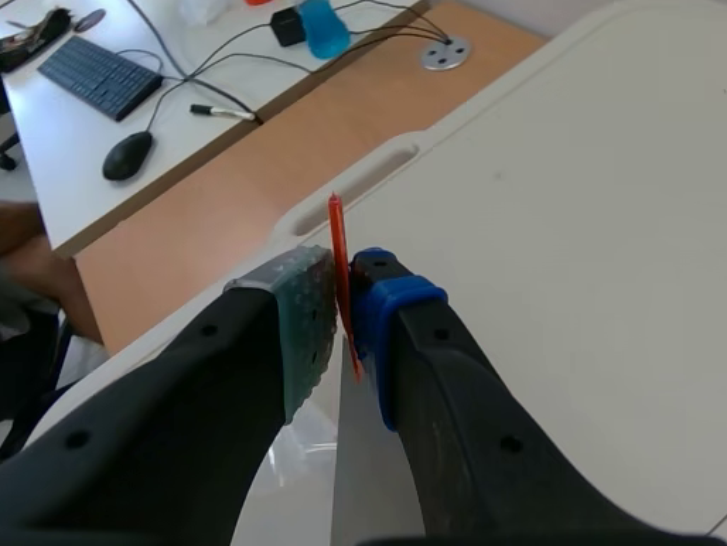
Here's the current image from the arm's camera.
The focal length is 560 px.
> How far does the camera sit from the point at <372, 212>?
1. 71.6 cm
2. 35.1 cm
2.
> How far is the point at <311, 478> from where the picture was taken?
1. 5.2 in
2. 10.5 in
2.
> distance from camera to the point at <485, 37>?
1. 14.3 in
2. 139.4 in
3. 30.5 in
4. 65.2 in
3.
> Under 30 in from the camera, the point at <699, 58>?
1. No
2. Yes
2.
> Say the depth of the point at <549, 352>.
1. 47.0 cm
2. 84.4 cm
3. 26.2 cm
3.
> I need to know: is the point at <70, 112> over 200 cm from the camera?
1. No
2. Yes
1.
